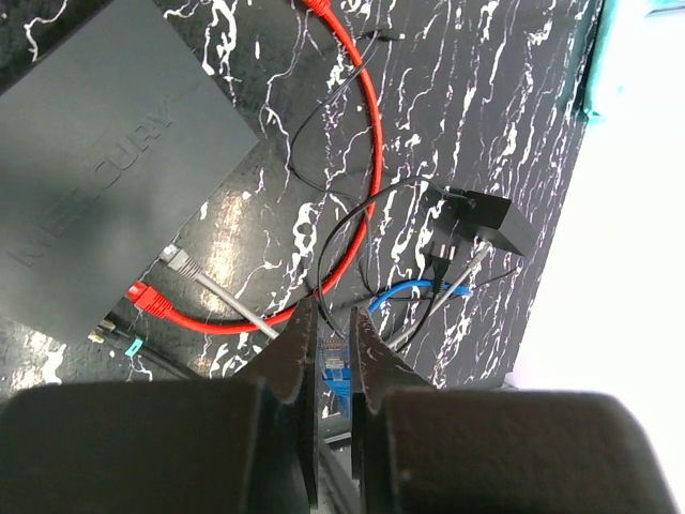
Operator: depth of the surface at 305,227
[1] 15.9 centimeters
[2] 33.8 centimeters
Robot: [2]
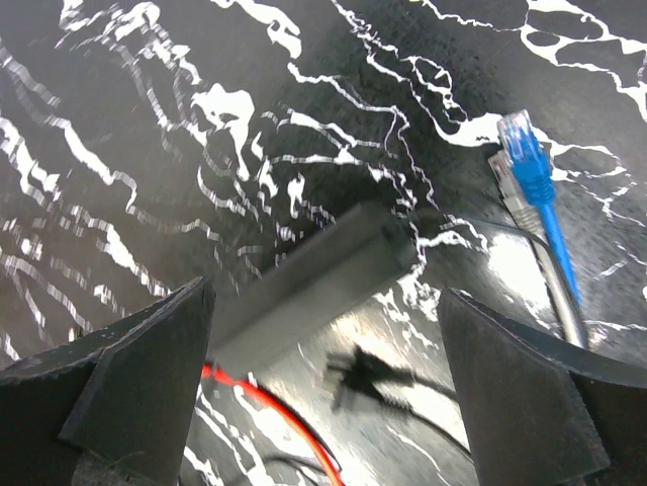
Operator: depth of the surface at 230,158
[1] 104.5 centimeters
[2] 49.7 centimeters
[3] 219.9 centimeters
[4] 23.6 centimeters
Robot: [4]
